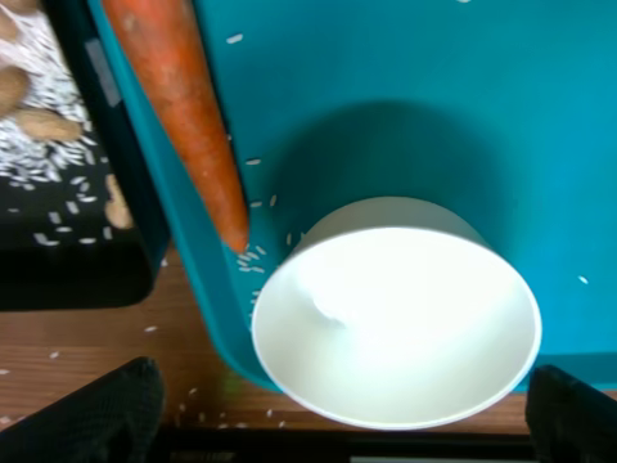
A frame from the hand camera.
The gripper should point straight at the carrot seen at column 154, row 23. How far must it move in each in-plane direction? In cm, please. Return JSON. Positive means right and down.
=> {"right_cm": -6.1, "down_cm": -7.4}
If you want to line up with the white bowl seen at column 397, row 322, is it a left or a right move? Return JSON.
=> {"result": "right"}
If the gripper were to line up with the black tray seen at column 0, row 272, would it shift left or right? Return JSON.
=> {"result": "left"}
